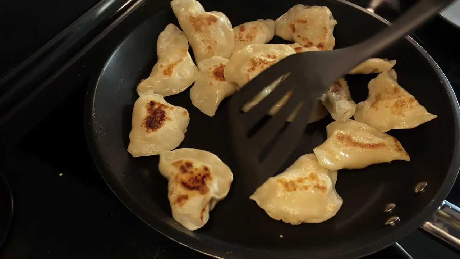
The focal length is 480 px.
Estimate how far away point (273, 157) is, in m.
0.327
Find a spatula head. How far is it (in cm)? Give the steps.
Location: (274, 131)
Endpoints: (244, 180), (312, 52)
Size in pixels = √((312 - 244)² + (180 - 52)²) = 145 px
Real size ≈ 10.2 cm
Depth = focal length × real size / size in pixels = 480 × 10.2 / 145 = 33.8 cm
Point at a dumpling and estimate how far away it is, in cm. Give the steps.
Location: (357, 146)
Endpoints: (313, 149), (403, 148)
Size in pixels = √((403 - 313)² + (149 - 148)²) = 90 px
Real size ≈ 6.7 cm
Depth = focal length × real size / size in pixels = 480 × 6.7 / 90 = 35.7 cm
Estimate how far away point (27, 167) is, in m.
0.363
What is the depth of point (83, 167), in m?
0.362
